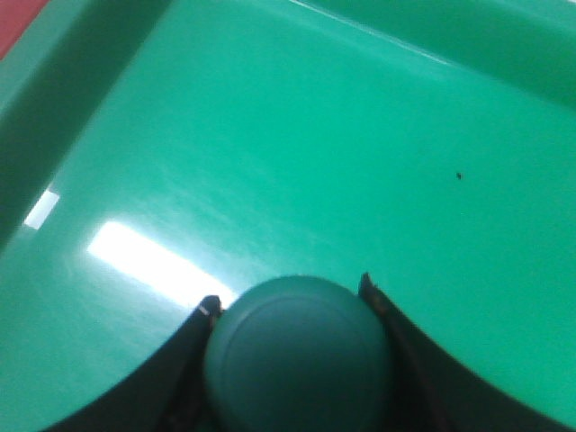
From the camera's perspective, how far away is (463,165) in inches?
7.25

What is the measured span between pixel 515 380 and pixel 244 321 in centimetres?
12.1

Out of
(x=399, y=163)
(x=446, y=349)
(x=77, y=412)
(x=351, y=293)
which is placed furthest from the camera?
(x=399, y=163)

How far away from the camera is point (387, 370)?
0.282ft

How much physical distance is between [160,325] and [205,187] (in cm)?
5.6

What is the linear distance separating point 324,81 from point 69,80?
10.4cm

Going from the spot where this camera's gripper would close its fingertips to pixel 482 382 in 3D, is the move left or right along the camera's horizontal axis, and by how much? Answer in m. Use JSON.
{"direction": "right", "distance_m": 0.029}

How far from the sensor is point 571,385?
0.522ft

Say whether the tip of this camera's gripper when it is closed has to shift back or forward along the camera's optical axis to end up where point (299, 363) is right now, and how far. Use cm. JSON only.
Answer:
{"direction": "back", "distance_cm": 3.0}

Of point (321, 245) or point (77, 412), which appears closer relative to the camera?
point (77, 412)

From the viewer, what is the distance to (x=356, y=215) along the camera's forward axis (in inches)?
6.99

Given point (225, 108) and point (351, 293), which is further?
point (225, 108)

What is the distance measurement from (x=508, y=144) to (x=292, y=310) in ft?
0.466

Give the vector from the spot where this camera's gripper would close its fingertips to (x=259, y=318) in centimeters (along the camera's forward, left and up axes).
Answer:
(-2.8, 0.8, 0.9)

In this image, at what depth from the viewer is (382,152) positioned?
18.5cm

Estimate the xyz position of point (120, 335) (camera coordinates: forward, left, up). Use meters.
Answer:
(0.163, 0.060, -0.047)

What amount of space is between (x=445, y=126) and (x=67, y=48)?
0.155 meters

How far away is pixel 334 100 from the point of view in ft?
0.632

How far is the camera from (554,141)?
18.8cm

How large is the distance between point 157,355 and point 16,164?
0.122 metres

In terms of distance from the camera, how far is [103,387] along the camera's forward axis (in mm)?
158

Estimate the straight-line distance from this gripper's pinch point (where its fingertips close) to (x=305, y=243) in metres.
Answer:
0.060

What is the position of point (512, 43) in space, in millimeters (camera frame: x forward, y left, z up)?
(176, -89, 64)

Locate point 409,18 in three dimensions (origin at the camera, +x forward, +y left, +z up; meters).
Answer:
(0.185, -0.052, 0.078)

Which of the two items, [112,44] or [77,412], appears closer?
[77,412]

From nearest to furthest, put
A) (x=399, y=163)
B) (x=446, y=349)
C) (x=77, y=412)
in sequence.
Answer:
(x=77, y=412), (x=446, y=349), (x=399, y=163)

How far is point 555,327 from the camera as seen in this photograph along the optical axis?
16.5cm
